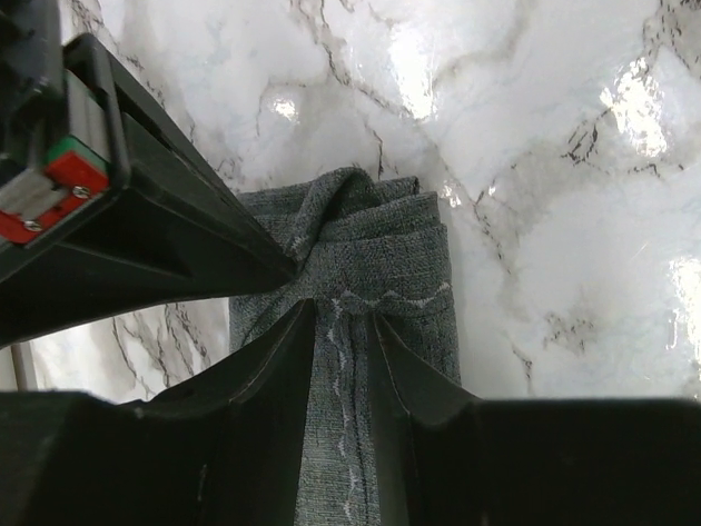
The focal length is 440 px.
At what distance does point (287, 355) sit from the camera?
0.123 metres

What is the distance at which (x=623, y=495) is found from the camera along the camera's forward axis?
1.18 inches

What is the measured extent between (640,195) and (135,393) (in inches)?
9.12

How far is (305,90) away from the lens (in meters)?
0.176

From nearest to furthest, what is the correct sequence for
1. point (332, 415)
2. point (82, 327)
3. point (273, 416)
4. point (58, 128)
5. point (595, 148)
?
point (58, 128) < point (273, 416) < point (595, 148) < point (332, 415) < point (82, 327)

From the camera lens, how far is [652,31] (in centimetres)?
13.2

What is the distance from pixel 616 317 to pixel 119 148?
145mm

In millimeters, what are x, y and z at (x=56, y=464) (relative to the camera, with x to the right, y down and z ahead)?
(-22, 15, 32)

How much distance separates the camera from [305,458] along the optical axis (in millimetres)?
169

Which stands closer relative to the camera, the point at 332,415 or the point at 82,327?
the point at 332,415

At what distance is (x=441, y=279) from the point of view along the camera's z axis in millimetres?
147

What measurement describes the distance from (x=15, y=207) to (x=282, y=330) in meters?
0.070

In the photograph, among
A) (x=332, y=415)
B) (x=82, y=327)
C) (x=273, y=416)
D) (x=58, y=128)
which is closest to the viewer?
(x=58, y=128)

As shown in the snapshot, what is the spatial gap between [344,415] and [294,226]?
0.239 ft

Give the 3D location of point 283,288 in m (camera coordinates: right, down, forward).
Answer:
(-0.026, 0.010, 0.166)

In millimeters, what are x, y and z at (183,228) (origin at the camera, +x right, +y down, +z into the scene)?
(-43, -9, 113)

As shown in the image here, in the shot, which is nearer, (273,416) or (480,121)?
(273,416)

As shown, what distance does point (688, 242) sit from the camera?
0.427 feet

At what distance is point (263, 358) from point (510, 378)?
93 millimetres

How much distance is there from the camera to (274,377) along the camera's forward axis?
3.96 inches

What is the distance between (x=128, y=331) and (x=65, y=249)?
128 millimetres

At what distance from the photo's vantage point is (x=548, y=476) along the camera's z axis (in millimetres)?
31

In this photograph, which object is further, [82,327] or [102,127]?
[82,327]
